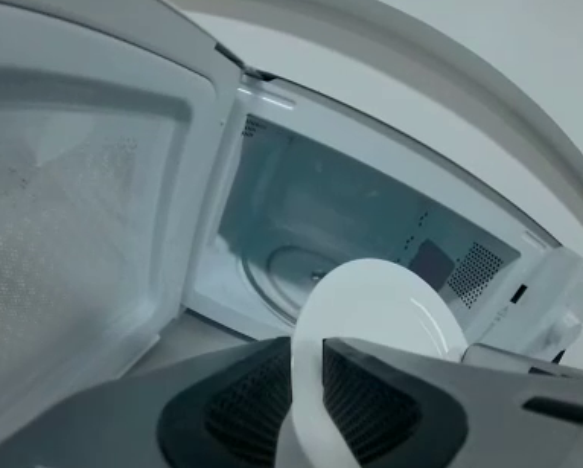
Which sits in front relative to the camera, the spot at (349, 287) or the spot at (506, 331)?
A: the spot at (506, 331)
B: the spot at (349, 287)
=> B
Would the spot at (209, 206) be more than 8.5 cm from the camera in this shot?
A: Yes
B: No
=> A
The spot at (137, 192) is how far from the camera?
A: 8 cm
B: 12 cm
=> B
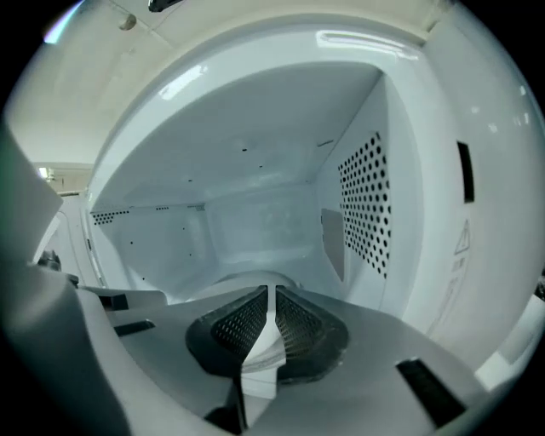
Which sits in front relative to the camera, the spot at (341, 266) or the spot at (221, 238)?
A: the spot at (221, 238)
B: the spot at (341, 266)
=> B
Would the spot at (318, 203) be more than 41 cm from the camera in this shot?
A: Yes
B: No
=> B
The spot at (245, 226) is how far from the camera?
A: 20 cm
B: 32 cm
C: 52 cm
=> B
